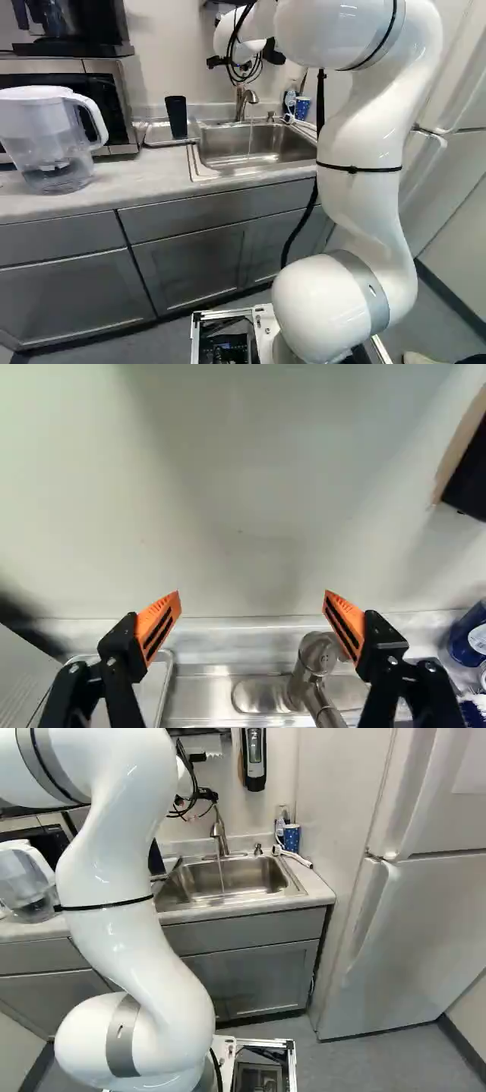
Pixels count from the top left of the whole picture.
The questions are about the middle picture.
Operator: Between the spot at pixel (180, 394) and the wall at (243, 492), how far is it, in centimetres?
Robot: Approximately 10.3 centimetres.
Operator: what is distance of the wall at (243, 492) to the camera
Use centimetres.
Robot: 21.1 centimetres, roughly.
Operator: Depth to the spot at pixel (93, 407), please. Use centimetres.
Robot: The camera is 16.0 centimetres from the spot at pixel (93, 407).
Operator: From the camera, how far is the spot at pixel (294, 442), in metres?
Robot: I'd say 0.179 metres.
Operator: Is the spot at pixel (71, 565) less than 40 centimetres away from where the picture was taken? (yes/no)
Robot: Yes.
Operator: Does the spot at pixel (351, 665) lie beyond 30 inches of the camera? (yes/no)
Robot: No.
